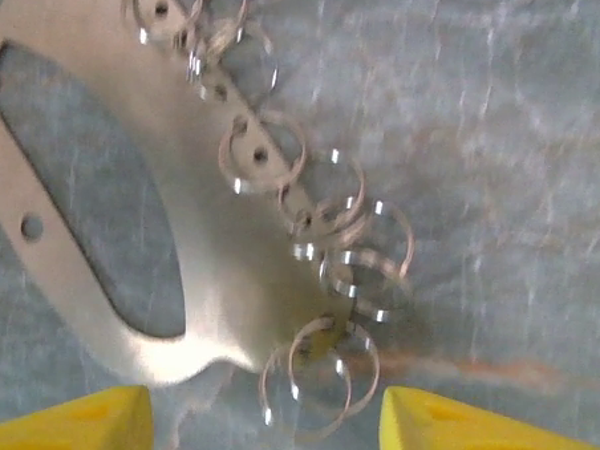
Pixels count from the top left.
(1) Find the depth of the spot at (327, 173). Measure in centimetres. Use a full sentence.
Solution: The range from the camera to the spot at (327, 173) is 13.4 centimetres.
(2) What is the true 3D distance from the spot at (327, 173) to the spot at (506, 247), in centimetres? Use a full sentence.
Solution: The distance from the spot at (327, 173) to the spot at (506, 247) is 4.7 centimetres.
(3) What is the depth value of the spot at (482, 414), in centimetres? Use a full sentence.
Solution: The spot at (482, 414) sits 8.0 centimetres from the camera.
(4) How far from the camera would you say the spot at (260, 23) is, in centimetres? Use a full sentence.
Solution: Seen from the camera, the spot at (260, 23) lies at a depth of 13.7 centimetres.
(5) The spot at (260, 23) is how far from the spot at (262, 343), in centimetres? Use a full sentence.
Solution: Between the spot at (262, 343) and the spot at (260, 23), the distance is 8.5 centimetres.
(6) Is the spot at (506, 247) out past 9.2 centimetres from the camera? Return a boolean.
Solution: true
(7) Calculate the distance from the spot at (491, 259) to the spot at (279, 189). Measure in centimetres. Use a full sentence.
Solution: The distance separating the spot at (491, 259) and the spot at (279, 189) is roughly 5.5 centimetres.
